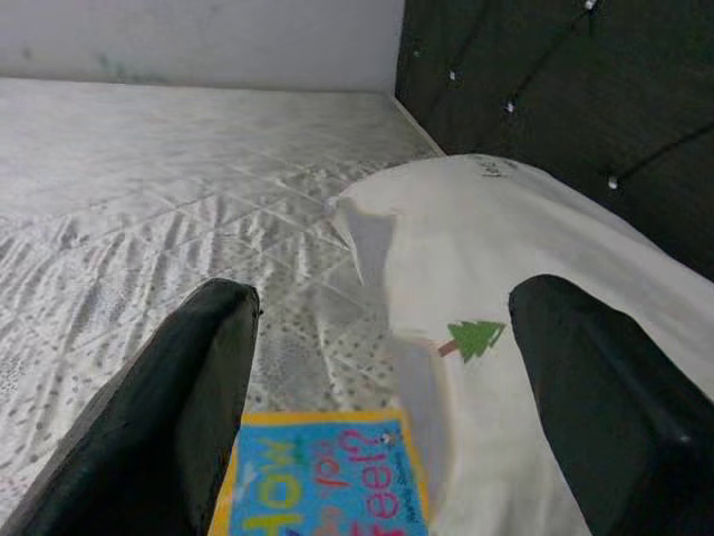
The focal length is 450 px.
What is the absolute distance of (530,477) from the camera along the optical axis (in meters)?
0.31

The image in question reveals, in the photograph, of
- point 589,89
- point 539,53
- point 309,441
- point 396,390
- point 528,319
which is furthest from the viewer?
point 539,53

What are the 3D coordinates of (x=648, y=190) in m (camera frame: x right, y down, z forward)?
(0.340, -0.087, 0.527)

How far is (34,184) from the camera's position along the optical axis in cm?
78.5

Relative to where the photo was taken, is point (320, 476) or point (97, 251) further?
point (97, 251)

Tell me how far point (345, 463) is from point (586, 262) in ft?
0.96

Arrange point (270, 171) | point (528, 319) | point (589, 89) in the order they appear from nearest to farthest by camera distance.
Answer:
point (528, 319)
point (589, 89)
point (270, 171)

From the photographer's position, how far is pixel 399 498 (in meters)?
0.40

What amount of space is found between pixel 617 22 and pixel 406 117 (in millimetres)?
709

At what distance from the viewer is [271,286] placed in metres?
0.62

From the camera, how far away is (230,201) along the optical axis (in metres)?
0.80

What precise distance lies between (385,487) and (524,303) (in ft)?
1.19

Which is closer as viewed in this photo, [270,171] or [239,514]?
[239,514]

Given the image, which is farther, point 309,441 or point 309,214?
point 309,214

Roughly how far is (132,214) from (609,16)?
745 millimetres

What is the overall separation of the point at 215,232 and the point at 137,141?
414 millimetres

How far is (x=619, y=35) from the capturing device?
22.16 inches

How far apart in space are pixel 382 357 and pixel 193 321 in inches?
18.81

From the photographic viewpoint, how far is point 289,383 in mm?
494

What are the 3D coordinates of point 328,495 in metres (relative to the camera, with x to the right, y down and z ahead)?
(-0.025, 0.203, 0.399)

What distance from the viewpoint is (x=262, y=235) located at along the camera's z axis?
722mm

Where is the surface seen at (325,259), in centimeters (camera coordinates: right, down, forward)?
(-4.8, -0.8, 68.6)

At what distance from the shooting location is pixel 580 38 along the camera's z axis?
2.052 feet
